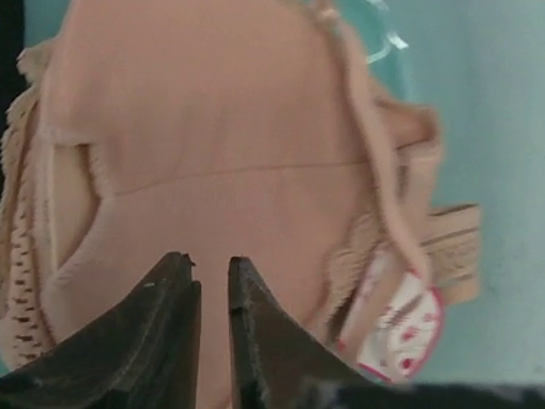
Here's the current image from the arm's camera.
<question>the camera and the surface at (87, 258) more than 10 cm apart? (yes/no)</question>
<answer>Yes</answer>
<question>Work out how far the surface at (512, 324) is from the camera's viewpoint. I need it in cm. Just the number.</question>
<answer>29.6</answer>
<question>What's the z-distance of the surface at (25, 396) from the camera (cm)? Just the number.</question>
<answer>6.6</answer>
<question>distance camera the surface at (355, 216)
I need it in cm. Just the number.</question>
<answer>20.3</answer>
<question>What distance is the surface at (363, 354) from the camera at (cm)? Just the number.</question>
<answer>20.9</answer>
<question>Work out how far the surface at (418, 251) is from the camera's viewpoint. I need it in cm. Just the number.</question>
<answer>19.9</answer>
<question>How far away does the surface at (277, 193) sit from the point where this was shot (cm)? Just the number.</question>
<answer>19.4</answer>
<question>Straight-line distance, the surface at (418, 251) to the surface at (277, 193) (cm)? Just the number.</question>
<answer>4.8</answer>
